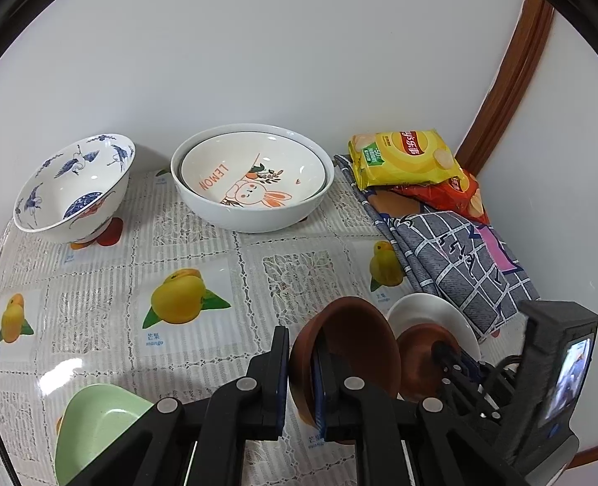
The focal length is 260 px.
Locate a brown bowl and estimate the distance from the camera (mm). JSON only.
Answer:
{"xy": [356, 346], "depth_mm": 125}

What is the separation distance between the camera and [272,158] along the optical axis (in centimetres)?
36.4

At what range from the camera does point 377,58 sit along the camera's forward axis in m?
0.319

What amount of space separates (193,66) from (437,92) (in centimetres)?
43.2

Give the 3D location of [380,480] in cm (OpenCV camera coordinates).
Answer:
(1.8, 5.1, 3.5)

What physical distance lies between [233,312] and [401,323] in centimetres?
16.1

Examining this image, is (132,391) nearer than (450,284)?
Yes

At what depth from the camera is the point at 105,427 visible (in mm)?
119

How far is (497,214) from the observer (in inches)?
19.27

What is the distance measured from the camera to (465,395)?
0.427ft

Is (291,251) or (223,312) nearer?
(223,312)

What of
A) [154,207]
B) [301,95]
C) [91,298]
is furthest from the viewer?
[301,95]

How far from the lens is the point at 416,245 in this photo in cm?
28.7

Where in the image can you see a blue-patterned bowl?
[73, 184]

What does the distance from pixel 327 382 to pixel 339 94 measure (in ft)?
1.346

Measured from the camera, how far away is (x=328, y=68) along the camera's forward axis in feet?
1.051

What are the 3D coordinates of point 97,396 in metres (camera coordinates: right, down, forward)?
(-0.158, 0.113, 0.124)

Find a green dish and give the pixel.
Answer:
(94, 417)

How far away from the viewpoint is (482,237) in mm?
339

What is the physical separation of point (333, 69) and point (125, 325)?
425 millimetres
